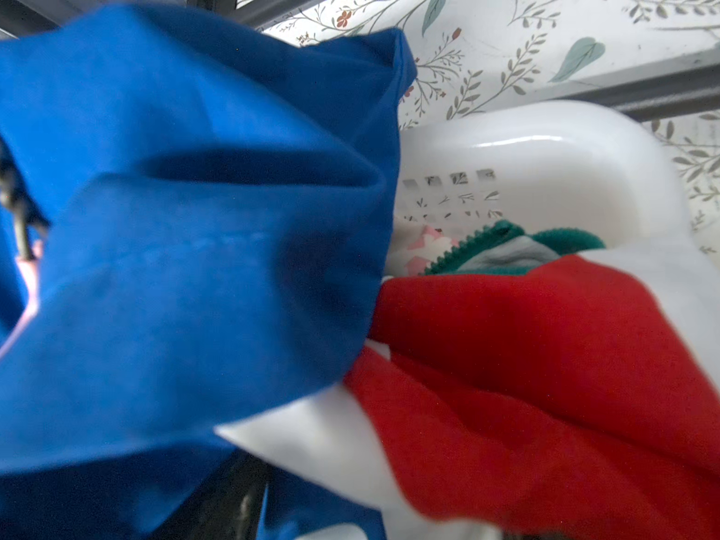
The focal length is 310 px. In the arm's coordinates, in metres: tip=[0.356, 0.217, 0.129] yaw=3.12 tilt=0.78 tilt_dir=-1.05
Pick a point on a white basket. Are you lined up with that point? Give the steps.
White basket: at (544, 165)
Going straight down, the gripper lands at: (470, 391)
Offset right in the picture ~ 0.050 m
Offset up in the picture ~ 0.091 m
Picture right, in the arm's axes = (cos(yaw), sin(yaw)) = (cos(3.12), sin(3.12)) = (-1.000, 0.022)
Picture up, in the arm's axes = (-sin(yaw), cos(yaw)) = (-0.022, -1.000)
Move = offset right * picture right + offset up * picture up = 0.050 * (-1.000, 0.022) + 0.091 * (-0.022, -1.000) = (-0.052, -0.090) m
Target = tip + move = (0.356, 0.217) + (-0.052, -0.090) = (0.304, 0.127) m
Distance to move = sqrt((-0.052)**2 + (-0.090)**2) = 0.104 m
Lined up (within 0.02 m)? 0.104 >= 0.02, so no
